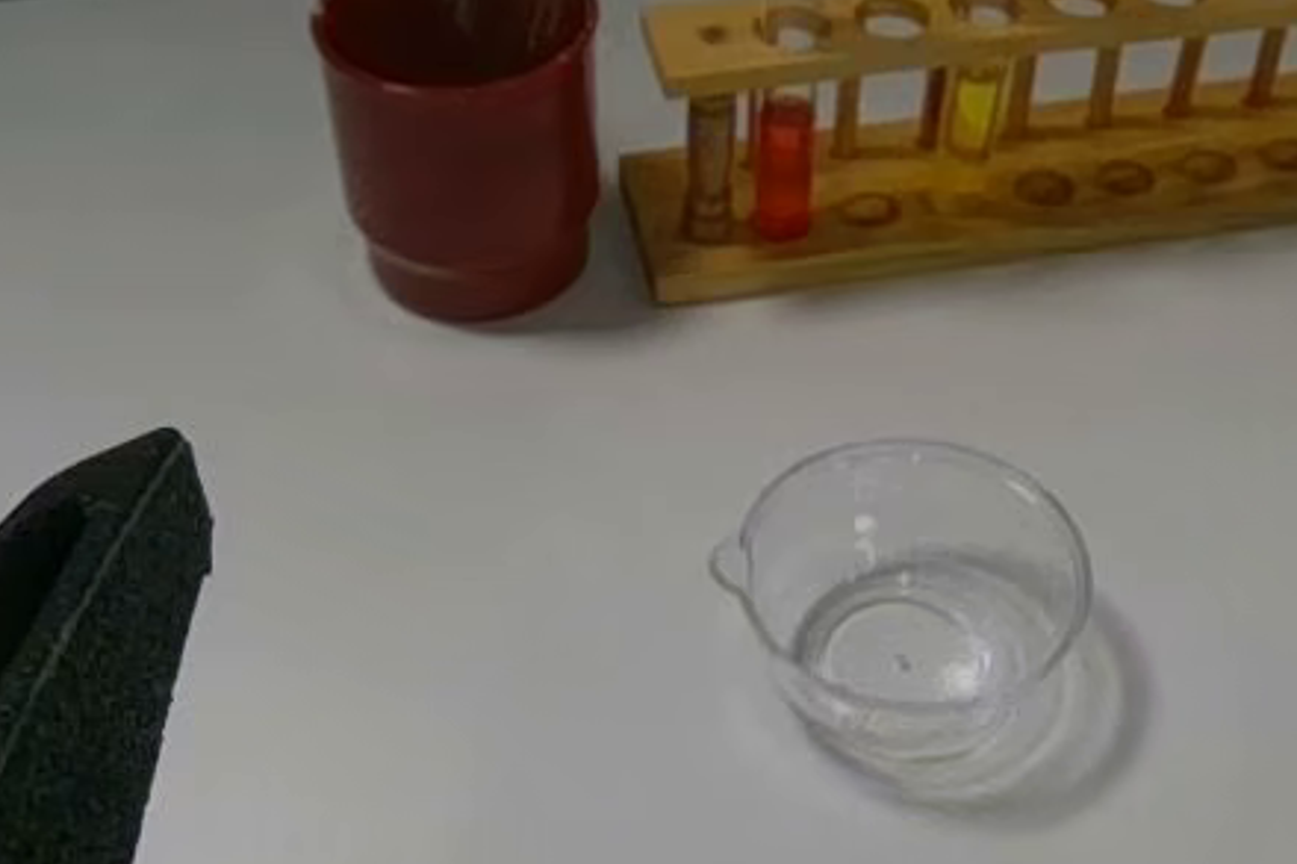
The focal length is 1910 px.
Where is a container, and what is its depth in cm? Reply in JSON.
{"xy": [918, 605], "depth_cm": 51.1}
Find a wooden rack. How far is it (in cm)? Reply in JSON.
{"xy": [1280, 75], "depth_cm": 64.9}
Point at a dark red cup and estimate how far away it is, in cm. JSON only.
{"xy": [458, 125], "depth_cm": 52.1}
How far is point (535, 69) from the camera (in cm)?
51.8
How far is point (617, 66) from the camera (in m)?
0.666
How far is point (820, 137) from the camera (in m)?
0.621
